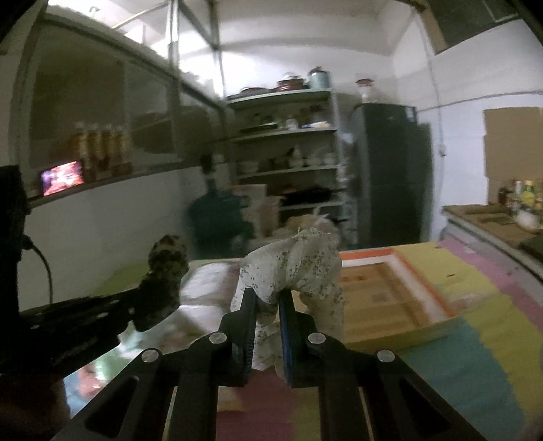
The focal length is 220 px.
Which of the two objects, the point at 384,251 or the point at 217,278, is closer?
the point at 217,278

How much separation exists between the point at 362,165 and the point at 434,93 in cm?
103.5

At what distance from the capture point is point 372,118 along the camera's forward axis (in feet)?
5.139

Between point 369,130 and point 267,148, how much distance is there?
3.300 ft

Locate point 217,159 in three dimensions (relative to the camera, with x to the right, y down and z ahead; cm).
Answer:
(-41.6, -47.9, 164.6)

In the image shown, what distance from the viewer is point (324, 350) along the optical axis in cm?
6.6

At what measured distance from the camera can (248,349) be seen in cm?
7.2

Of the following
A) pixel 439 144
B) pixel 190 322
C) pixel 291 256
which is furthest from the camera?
pixel 439 144

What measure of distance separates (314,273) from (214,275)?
25.3 centimetres

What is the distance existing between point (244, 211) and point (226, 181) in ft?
1.789

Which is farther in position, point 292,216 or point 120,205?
point 292,216

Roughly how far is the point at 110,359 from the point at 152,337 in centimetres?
7.9

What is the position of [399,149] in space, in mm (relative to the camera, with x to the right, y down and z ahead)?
(1101, -632, 1622)

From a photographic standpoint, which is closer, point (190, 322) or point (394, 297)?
point (190, 322)

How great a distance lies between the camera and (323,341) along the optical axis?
0.235 ft

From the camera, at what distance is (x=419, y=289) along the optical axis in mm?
289

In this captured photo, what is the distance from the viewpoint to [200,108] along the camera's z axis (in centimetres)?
160.5

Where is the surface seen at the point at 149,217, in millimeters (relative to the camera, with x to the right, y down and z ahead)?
(-455, -17, 744)

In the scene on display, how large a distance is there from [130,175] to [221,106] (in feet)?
5.357

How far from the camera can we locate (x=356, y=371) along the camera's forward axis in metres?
0.060

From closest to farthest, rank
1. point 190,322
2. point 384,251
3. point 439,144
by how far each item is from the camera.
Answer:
point 190,322, point 384,251, point 439,144

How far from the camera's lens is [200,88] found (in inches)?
56.48

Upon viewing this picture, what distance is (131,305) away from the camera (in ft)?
0.389
